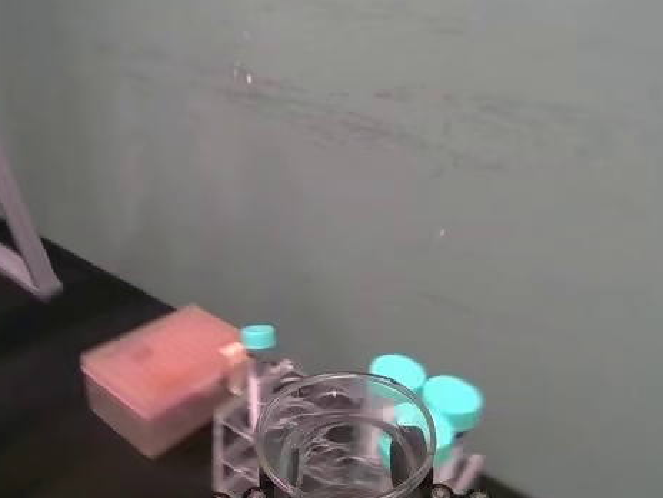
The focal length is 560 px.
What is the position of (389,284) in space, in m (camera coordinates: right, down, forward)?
(0.078, 0.047, 0.770)

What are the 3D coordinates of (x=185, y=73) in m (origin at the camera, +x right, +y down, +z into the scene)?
(-0.227, -0.271, 0.858)

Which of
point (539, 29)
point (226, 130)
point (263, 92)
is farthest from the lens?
point (226, 130)

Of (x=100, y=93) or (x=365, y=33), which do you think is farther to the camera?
(x=100, y=93)

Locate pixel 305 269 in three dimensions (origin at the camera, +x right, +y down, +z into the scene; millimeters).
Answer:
(-40, 31, 849)

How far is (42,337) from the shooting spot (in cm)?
52.9

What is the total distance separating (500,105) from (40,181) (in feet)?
3.36

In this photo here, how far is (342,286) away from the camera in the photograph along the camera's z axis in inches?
32.20

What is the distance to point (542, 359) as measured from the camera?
0.68 meters

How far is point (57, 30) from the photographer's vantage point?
3.299 feet

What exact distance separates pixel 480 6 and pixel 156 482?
21.33 inches

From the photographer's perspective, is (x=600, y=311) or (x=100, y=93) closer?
(x=600, y=311)

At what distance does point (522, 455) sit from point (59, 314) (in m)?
0.59

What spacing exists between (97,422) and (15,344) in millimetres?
145

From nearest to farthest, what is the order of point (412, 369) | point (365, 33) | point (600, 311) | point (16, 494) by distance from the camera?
point (412, 369) → point (16, 494) → point (600, 311) → point (365, 33)

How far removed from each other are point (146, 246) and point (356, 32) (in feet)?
1.98

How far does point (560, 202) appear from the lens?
611 mm

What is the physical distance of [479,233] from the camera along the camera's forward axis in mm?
673

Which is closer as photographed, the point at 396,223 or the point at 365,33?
the point at 365,33

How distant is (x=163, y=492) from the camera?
15.33 inches

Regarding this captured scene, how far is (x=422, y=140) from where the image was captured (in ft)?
2.22

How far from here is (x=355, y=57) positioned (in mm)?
689

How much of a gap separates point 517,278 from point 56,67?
918mm
